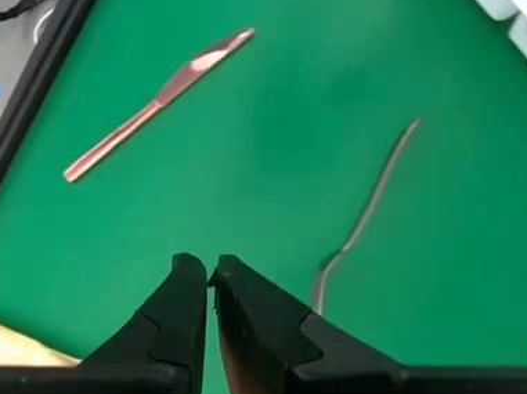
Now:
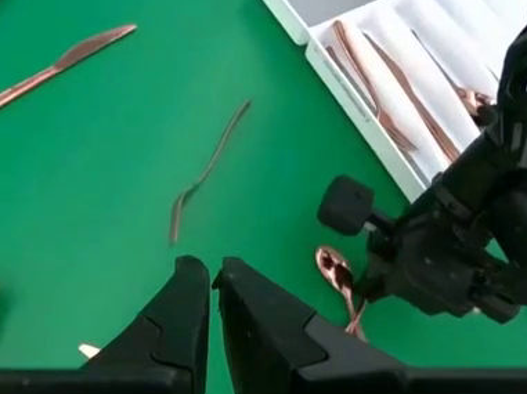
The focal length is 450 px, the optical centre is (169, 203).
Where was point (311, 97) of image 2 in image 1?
[519, 101]
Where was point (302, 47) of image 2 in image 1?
[503, 23]
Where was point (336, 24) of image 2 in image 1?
out of view
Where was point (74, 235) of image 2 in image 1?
hidden
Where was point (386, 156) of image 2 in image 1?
out of view
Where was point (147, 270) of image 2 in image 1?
hidden
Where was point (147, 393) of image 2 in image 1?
on the gripper
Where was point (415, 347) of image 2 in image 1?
out of view
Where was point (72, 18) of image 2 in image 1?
[175, 31]
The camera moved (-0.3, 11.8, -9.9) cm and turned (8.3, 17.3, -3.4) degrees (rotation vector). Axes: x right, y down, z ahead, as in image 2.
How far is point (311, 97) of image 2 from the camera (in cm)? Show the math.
Match in image 1: (519, 101)
Lens distortion: small
Corrected for the turn = (519, 101) rotated by (-8.3, -17.3, 3.4) degrees = (337, 192)
Disparity in y = 192 - 97 = 95 px
Pixels from centre = 192 - 203 = -11 px
Depth = (focal length * move down - pixels from centre * move ahead) / disparity = (450 * 11.8 - (-11) * (-9.9)) / 95 = (5310 - 108.9) / 95 = 5201.1 / 95 = 54.7 cm
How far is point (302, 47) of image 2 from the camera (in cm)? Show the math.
Match in image 1: (503, 23)
Lens distortion: small
Corrected for the turn = (503, 23) rotated by (-8.3, -17.3, 3.4) degrees = (324, 128)
Disparity in y = 128 - 47 = 81 px
Pixels from centre = 128 - 203 = -75 px
Depth = (focal length * move down - pixels from centre * move ahead) / disparity = (450 * 11.8 - (-75) * (-9.9)) / 81 = (5310 - 742.5) / 81 = 4567.5 / 81 = 56.4 cm
